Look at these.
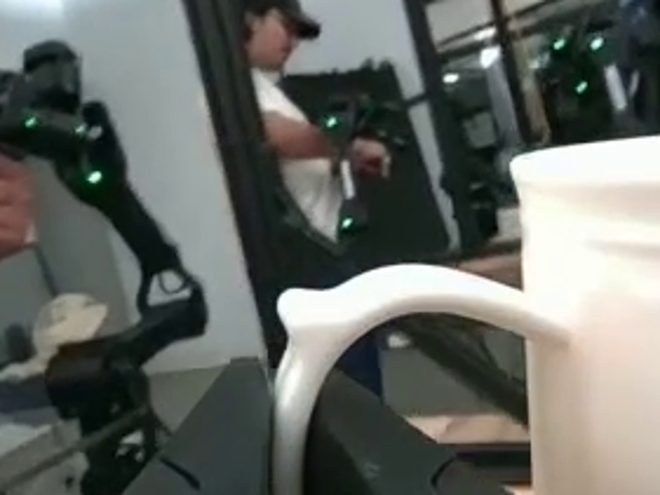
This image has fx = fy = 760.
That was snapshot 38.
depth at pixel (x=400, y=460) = 7.7 centimeters
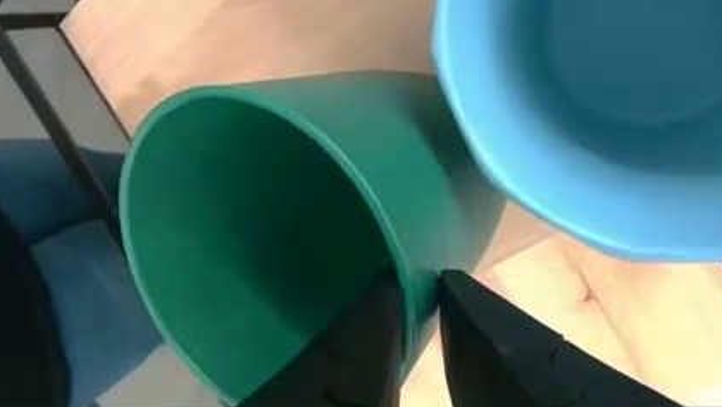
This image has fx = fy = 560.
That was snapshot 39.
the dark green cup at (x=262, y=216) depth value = 16.4 centimeters
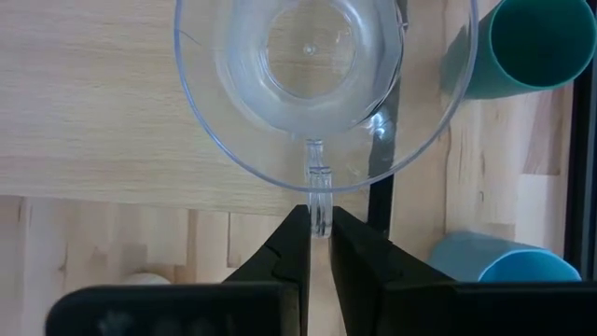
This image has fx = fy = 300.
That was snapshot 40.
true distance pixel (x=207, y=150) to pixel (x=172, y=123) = 2.7 centimeters
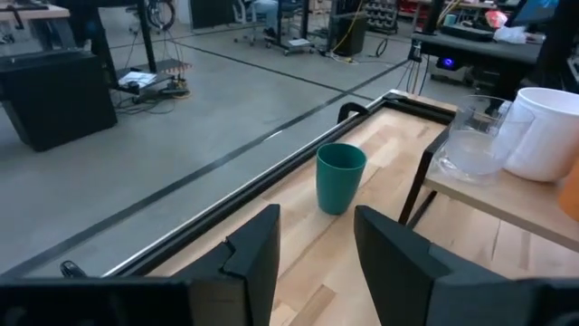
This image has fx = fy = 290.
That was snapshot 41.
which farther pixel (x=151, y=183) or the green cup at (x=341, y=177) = pixel (x=151, y=183)
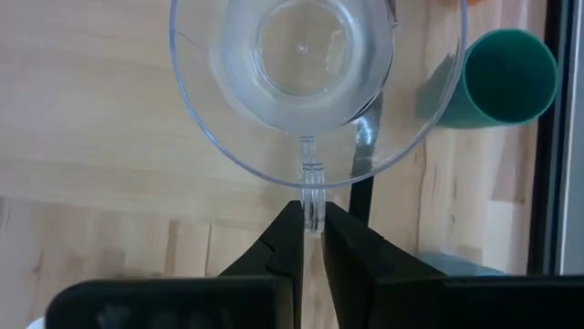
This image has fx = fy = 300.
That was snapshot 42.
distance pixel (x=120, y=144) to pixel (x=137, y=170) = 3.4 centimeters
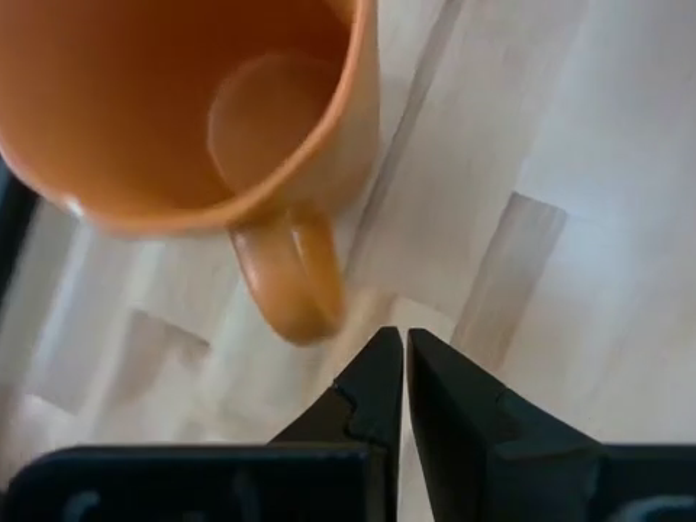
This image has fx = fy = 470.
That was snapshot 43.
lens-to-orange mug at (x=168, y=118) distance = 16.8 centimeters
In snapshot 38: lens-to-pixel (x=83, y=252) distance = 392.7 centimeters
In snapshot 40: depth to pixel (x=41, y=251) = 32.9 centimeters
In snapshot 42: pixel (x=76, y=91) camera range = 32.7 centimeters
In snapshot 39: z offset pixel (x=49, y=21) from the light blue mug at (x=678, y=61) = 10.0 centimeters
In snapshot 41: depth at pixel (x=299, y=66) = 400.0 centimeters
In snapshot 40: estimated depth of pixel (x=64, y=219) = 32.9 centimeters
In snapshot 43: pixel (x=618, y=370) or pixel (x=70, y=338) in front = pixel (x=618, y=370)
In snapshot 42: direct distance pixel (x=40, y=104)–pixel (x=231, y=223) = 24.8 centimeters
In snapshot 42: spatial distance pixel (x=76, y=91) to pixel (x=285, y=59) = 23.5 centimeters
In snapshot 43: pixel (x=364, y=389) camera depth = 7.3 centimeters
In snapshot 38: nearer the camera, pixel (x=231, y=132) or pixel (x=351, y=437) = pixel (x=351, y=437)
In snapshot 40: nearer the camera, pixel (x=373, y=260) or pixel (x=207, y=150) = pixel (x=373, y=260)
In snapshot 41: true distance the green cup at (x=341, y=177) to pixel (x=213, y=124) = 225.5 centimeters
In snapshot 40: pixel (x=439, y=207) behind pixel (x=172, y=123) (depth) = 14.3 centimeters
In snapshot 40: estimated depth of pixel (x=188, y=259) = 32.8 centimeters
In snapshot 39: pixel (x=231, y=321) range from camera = 14.5 centimeters
